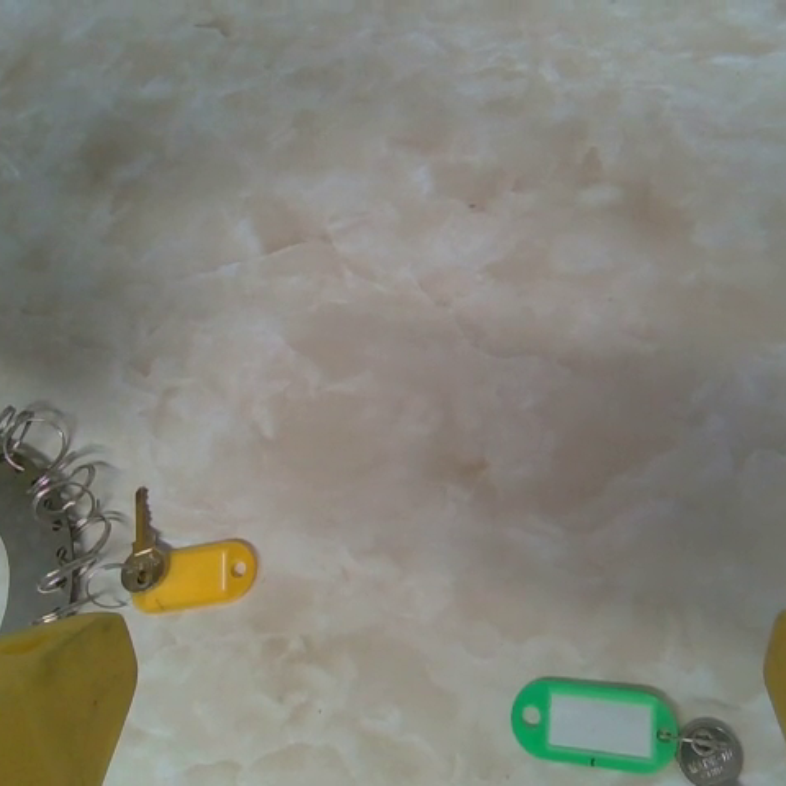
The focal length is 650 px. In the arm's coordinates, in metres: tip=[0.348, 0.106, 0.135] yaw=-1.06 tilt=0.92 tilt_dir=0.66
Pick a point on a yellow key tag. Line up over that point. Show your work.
Yellow key tag: pixel (208, 573)
Going straight down, the gripper lands at: (526, 681)
Offset right in the image ≈ -0.114 m
Offset up in the image ≈ 0.038 m
Image right, in the arm's axes = (cos(yaw), sin(yaw)) = (cos(-1.06), sin(-1.06)) = (0.489, -0.872)
Image up, in the arm's axes = (-sin(yaw), cos(yaw)) = (0.872, 0.489)
Move = offset right * image right + offset up * image up = -0.114 * (0.489, -0.872) + 0.038 * (0.872, 0.489) = (-0.023, 0.118) m
Goal = tip + move = (0.348, 0.106) + (-0.023, 0.118) = (0.325, 0.224) m
Length of the move = sqrt((-0.023)^2 + 0.118^2) = 0.120 m
Lined up before the move (within 0.02 m)? 0.120 >= 0.02, so no
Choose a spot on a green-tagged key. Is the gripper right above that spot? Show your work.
Green-tagged key: pixel (572, 721)
Going straight down, the gripper lands at: (526, 681)
Offset right in the image ≈ 0.013 m
Offset up in the image ≈ -0.012 m
Image right, in the arm's axes = (cos(yaw), sin(yaw)) = (cos(-1.06), sin(-1.06)) = (0.489, -0.872)
Image up, in the arm's axes = (-sin(yaw), cos(yaw)) = (0.872, 0.489)
Move = offset right * image right + offset up * image up = 0.013 * (0.489, -0.872) + (-0.012) * (0.872, 0.489) = (-0.004, -0.017) m
Goal = tip + move = (0.348, 0.106) + (-0.004, -0.017) = (0.344, 0.089) m
Length of the move = sqrt((-0.004)^2 + (-0.017)^2) = 0.017 m
Lined up (within 0.02 m)? 0.017 < 0.02, so yes
